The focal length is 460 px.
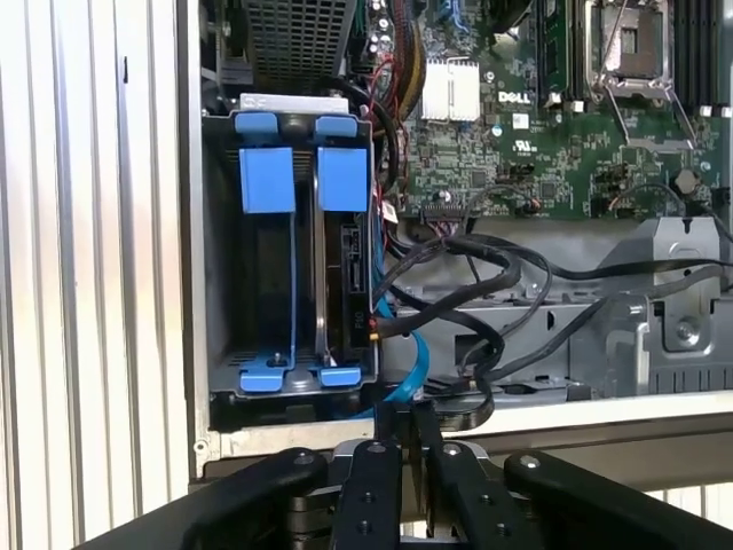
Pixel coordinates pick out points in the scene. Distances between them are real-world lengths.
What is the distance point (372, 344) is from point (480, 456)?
0.088 metres

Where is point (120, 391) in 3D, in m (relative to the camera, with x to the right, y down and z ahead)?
(-0.172, 0.077, 0.316)

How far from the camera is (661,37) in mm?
365

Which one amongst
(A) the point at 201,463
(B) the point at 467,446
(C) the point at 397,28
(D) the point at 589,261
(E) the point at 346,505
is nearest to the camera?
(E) the point at 346,505

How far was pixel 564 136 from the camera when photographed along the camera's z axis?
1.164 ft

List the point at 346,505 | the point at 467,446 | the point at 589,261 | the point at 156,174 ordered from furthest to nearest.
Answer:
1. the point at 589,261
2. the point at 156,174
3. the point at 467,446
4. the point at 346,505

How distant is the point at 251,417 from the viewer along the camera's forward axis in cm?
17.6

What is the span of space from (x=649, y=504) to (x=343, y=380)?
0.387 ft

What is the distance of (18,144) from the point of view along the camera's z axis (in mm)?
301

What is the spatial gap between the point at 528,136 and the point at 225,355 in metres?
0.273

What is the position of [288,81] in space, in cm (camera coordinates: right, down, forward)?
(-4.9, -12.5, 28.4)

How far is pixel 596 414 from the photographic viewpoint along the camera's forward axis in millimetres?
198

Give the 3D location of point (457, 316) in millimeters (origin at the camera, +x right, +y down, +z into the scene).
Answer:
(50, 19, 246)

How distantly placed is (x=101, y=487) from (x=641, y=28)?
0.538m

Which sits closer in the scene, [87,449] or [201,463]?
[201,463]

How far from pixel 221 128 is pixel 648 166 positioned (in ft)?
1.143

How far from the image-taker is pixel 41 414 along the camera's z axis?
0.305 metres

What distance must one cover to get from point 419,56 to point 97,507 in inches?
14.33

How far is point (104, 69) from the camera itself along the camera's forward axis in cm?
31.4

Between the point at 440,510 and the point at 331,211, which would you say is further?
the point at 331,211

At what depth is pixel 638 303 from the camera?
0.214m

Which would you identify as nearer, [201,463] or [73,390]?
[201,463]

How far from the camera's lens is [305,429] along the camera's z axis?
0.573ft
